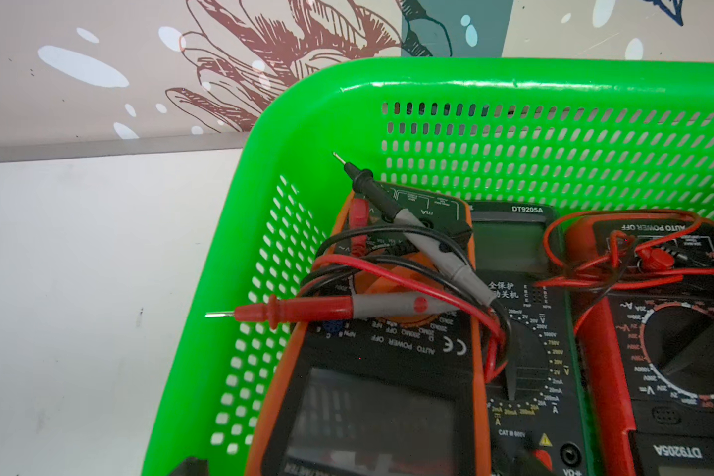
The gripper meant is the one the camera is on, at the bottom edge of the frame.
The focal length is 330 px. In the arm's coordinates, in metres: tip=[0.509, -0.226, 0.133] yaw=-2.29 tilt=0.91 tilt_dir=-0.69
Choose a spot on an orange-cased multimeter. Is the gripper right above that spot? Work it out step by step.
Orange-cased multimeter: at (379, 426)
Going straight down, the gripper lands at: (362, 465)
Offset right in the picture ≈ 0.006 m
Offset up in the picture ≈ 0.011 m
Picture right, in the arm's axes = (cos(yaw), sin(yaw)) = (cos(-2.29), sin(-2.29)) = (-0.659, -0.752)
Picture up, in the arm's axes = (-sin(yaw), cos(yaw)) = (0.752, -0.659)
Move = offset right × picture right + offset up × picture up = 0.006 × (-0.659, -0.752) + 0.011 × (0.752, -0.659) = (0.004, -0.012) m
New position = tip + move = (0.509, -0.226) + (0.004, -0.012) = (0.513, -0.238) m
Length of the move = √(0.004² + (-0.012)²) = 0.013 m
Lined up (within 0.02 m)? 0.013 < 0.02, so yes
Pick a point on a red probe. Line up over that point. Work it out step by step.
Red probe: at (302, 313)
Going straight down, the gripper lands at: (362, 465)
Offset right in the picture ≈ -0.022 m
Offset up in the picture ≈ 0.049 m
Picture right, in the arm's axes = (cos(yaw), sin(yaw)) = (cos(-2.29), sin(-2.29)) = (-0.659, -0.752)
Picture up, in the arm's axes = (-sin(yaw), cos(yaw)) = (0.752, -0.659)
Move = offset right × picture right + offset up × picture up = -0.022 × (-0.659, -0.752) + 0.049 × (0.752, -0.659) = (0.051, -0.016) m
New position = tip + move = (0.509, -0.226) + (0.051, -0.016) = (0.560, -0.242) m
Length of the move = √(0.051² + (-0.016)²) = 0.053 m
Already lined up (within 0.02 m)? 0.053 ≥ 0.02, so no
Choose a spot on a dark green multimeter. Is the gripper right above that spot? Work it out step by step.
Dark green multimeter: at (523, 308)
Going straight down, the gripper lands at: (362, 465)
Offset right in the picture ≈ 0.093 m
Offset up in the picture ≈ 0.073 m
Picture right, in the arm's axes = (cos(yaw), sin(yaw)) = (cos(-2.29), sin(-2.29)) = (-0.659, -0.752)
Picture up, in the arm's axes = (-sin(yaw), cos(yaw)) = (0.752, -0.659)
Move = offset right × picture right + offset up × picture up = 0.093 × (-0.659, -0.752) + 0.073 × (0.752, -0.659) = (-0.006, -0.118) m
New position = tip + move = (0.509, -0.226) + (-0.006, -0.118) = (0.503, -0.344) m
Length of the move = √((-0.006)² + (-0.118)²) = 0.118 m
Lined up (within 0.02 m)? 0.118 ≥ 0.02, so no
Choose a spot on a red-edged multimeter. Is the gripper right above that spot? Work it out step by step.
Red-edged multimeter: at (692, 360)
Going straight down, the gripper lands at: (362, 465)
Offset right in the picture ≈ 0.167 m
Offset up in the picture ≈ 0.041 m
Picture right, in the arm's axes = (cos(yaw), sin(yaw)) = (cos(-2.29), sin(-2.29)) = (-0.659, -0.752)
Picture up, in the arm's axes = (-sin(yaw), cos(yaw)) = (0.752, -0.659)
Move = offset right × picture right + offset up × picture up = 0.167 × (-0.659, -0.752) + 0.041 × (0.752, -0.659) = (-0.079, -0.153) m
New position = tip + move = (0.509, -0.226) + (-0.079, -0.153) = (0.430, -0.379) m
Length of the move = √((-0.079)² + (-0.153)²) = 0.172 m
Lined up (within 0.02 m)? 0.172 ≥ 0.02, so no
